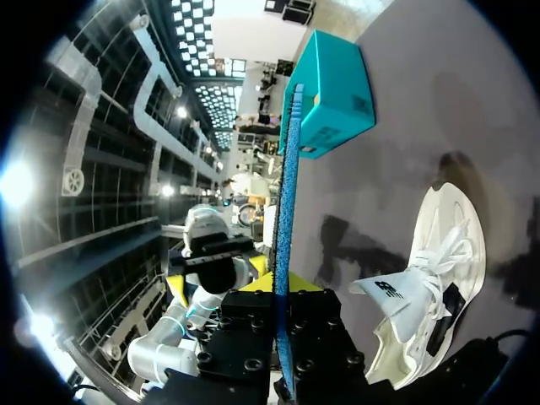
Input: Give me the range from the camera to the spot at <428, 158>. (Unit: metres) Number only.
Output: 0.20
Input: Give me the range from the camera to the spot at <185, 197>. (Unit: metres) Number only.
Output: 7.16
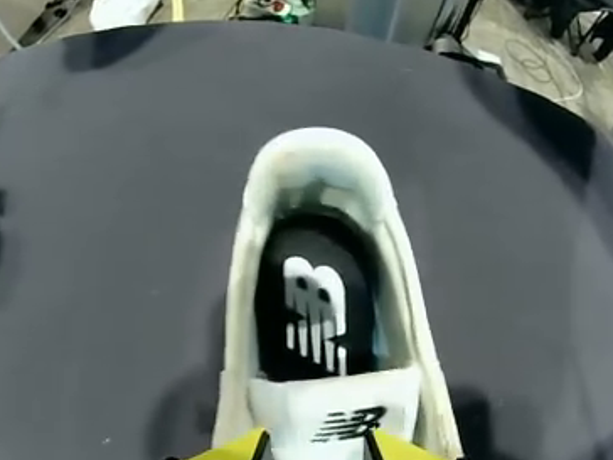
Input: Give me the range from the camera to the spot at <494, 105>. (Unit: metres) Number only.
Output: 0.27
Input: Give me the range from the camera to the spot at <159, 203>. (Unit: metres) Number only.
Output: 0.23
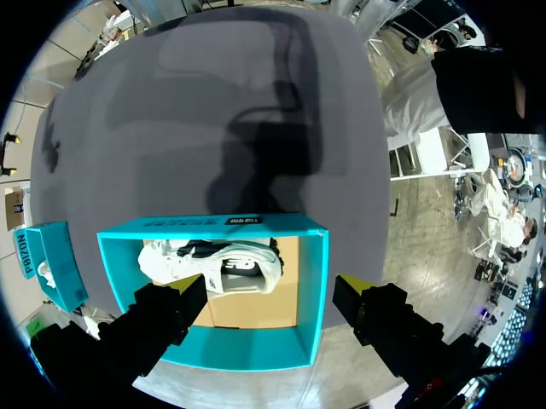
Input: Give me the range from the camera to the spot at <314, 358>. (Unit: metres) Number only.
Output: 0.26
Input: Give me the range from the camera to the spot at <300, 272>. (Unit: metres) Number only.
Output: 0.37
